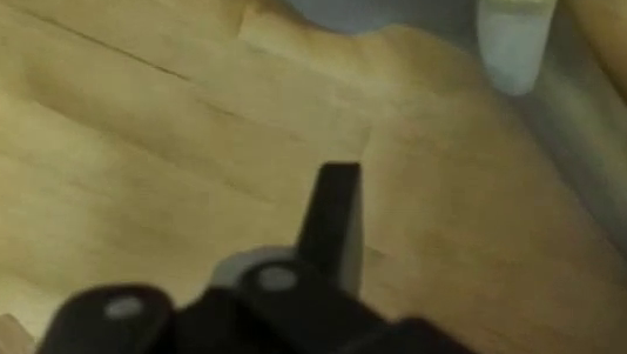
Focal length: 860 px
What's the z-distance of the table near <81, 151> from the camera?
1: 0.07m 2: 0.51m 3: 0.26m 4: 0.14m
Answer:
3
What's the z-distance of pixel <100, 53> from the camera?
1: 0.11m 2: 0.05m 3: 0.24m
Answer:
3
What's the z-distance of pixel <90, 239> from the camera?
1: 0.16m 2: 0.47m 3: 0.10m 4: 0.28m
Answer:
4
